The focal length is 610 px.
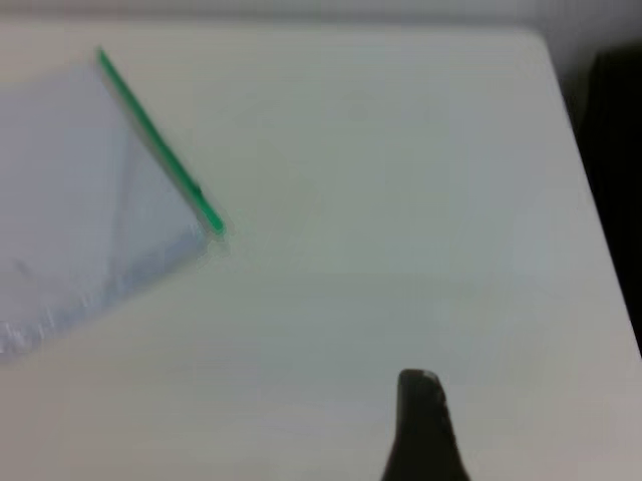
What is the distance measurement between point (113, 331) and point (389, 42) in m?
0.47

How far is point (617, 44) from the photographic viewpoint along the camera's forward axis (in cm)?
77.5

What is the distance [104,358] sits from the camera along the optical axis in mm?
513

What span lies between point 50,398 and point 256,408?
16.5 cm

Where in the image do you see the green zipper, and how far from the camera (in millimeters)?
(161, 145), 646 millimeters

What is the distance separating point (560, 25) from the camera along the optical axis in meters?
0.76

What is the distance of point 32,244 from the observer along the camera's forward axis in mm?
577

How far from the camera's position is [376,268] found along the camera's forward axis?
0.56 metres

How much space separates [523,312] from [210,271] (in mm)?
282

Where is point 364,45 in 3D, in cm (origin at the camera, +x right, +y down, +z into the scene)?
(5.9, -24.4, 74.5)

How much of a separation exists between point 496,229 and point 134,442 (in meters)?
0.37

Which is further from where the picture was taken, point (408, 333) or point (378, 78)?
point (378, 78)

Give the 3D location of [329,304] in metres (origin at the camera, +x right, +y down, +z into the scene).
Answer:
(0.012, 0.052, 0.543)

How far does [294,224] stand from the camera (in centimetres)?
59.2

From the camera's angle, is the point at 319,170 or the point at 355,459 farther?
the point at 319,170

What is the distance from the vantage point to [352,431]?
18.87 inches

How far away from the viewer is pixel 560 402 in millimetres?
494

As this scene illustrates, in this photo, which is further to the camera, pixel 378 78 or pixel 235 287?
pixel 378 78
